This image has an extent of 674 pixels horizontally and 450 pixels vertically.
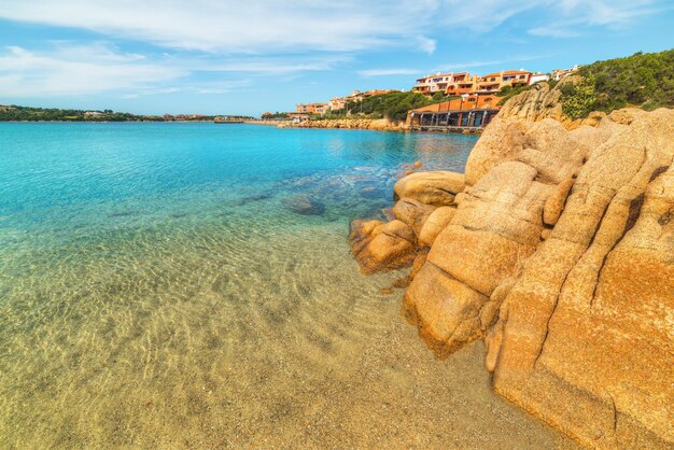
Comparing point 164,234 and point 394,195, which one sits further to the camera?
point 394,195

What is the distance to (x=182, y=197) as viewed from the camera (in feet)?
68.8

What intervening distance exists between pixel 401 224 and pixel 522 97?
78.5 m

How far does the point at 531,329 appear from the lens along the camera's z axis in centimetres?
609

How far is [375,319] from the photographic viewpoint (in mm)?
8250

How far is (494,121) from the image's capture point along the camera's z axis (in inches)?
520

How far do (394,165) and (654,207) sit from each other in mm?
30387

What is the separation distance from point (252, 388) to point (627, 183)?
9170mm

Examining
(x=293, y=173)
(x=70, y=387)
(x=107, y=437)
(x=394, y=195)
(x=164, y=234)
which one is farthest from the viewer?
(x=293, y=173)

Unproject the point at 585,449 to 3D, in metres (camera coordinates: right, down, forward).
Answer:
(4.28, 3.87, 4.95)

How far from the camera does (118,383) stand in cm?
642

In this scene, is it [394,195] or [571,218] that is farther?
[394,195]

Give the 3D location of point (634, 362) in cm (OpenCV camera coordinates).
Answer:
(517, 238, 498)

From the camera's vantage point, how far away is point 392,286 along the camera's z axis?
9.75 meters

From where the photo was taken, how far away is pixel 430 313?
25.4 feet

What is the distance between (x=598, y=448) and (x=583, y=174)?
5.52 m

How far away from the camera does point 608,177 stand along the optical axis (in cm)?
637

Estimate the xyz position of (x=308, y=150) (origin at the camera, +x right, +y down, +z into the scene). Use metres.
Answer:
(-5.23, -13.71, 52.56)

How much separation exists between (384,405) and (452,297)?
124 inches

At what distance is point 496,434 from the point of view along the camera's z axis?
208 inches

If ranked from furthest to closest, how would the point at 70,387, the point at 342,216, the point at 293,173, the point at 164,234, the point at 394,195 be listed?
1. the point at 293,173
2. the point at 394,195
3. the point at 342,216
4. the point at 164,234
5. the point at 70,387

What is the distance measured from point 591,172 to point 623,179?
0.58m

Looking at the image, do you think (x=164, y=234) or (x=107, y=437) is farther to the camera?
(x=164, y=234)
